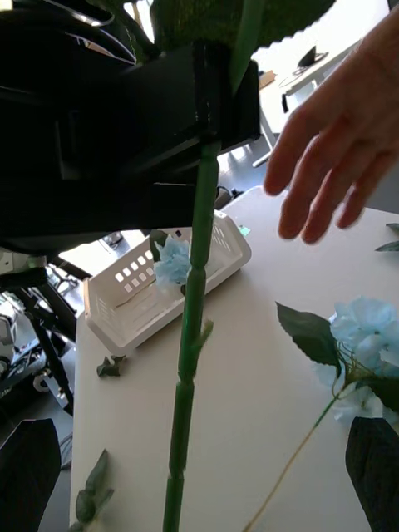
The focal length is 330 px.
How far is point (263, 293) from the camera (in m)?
0.627
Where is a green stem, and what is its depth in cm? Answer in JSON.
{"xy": [323, 414], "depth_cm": 38.0}
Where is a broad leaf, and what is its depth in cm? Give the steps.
Pixel: (315, 337)
Endpoints: (281, 305), (338, 358)
Apparent size = √((338 - 281)² + (358 - 305)²) = 78 px
Real size ≈ 9.2 cm
Distance = focal length × real size / apparent size = 330 × 9.2 / 78 = 38.9 cm
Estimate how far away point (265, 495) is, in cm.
35.6
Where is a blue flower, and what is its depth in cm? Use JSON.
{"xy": [174, 263], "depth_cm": 72.5}
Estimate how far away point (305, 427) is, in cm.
39.1
